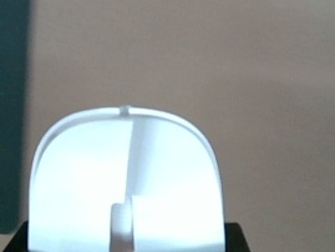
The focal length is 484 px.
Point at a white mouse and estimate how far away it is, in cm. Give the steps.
Location: (127, 248)
Opposite edges: (29, 241), (223, 239)
Apparent size = √((223 - 29)² + (241 - 239)²) = 194 px
Physical size ≈ 5.3 cm
Depth = focal length · physical size / apparent size = 484 · 5.3 / 194 = 13.2 cm
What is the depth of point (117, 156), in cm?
12.9
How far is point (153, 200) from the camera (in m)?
0.128
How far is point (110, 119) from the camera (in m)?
0.131
